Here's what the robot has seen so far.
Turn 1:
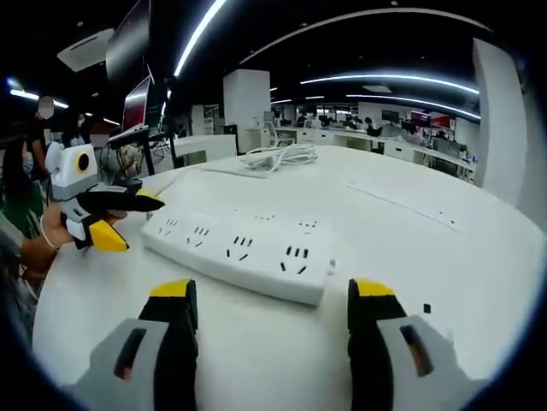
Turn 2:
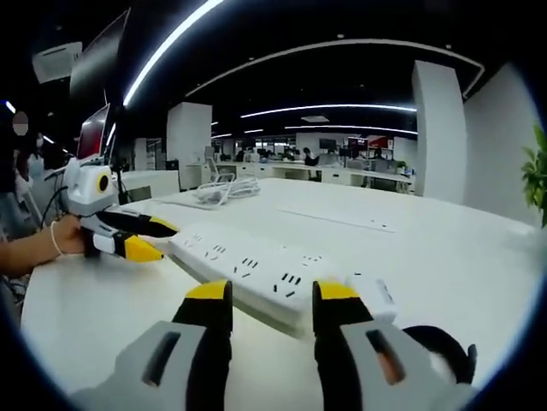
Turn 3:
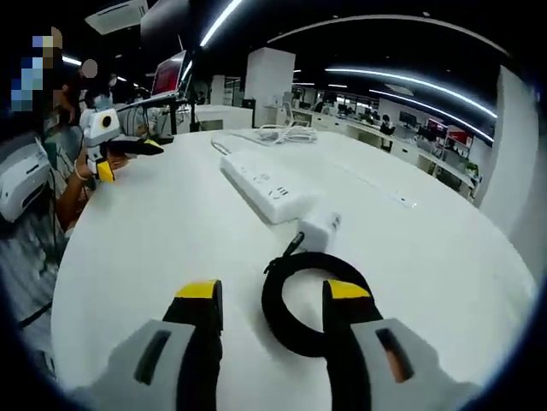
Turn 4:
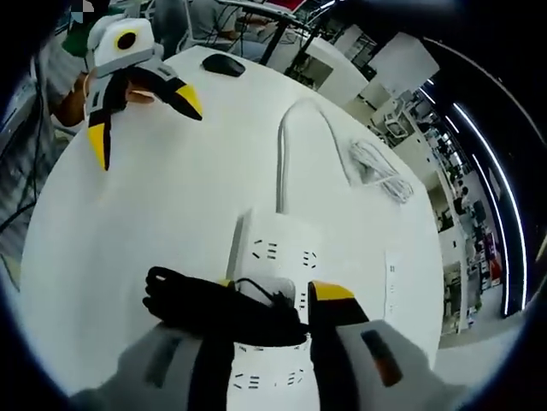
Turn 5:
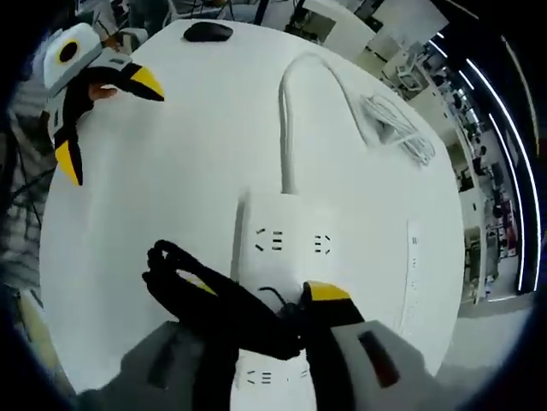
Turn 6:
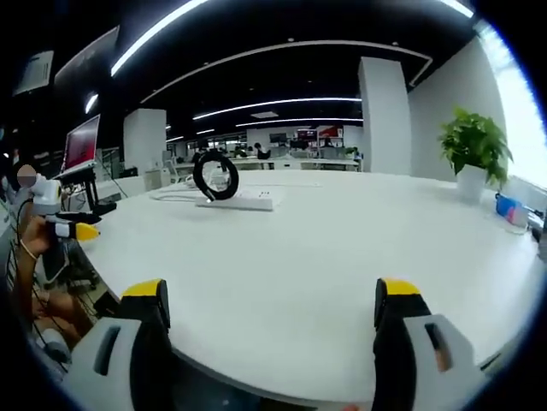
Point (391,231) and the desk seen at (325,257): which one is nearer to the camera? The desk seen at (325,257)
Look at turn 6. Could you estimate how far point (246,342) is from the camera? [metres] About 0.091 m
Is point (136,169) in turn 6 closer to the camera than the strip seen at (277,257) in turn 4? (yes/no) No
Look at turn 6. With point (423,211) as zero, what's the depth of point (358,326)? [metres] About -0.201 m
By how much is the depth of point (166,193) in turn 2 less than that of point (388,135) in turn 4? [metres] 0.594 m
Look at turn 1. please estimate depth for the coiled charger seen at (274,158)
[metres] About 0.439 m
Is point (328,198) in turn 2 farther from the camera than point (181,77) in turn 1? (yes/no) No
